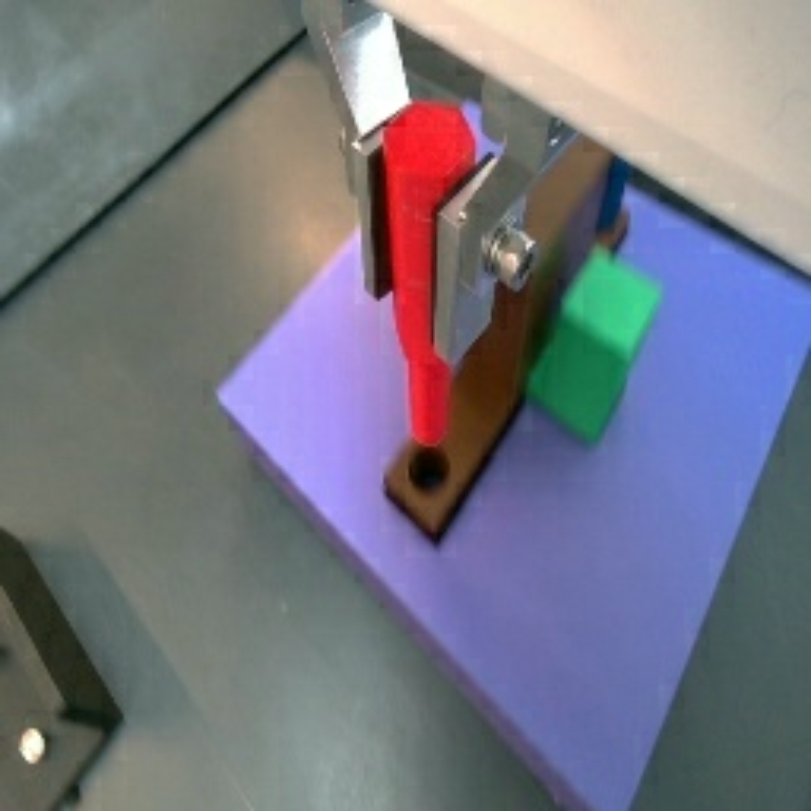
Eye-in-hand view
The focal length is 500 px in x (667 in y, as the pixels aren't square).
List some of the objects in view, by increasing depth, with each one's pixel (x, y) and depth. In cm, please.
green block: [606, 315], 19.4 cm
purple board: [568, 597], 20.5 cm
black metal bracket: [58, 714], 21.0 cm
brown wooden block: [429, 486], 23.9 cm

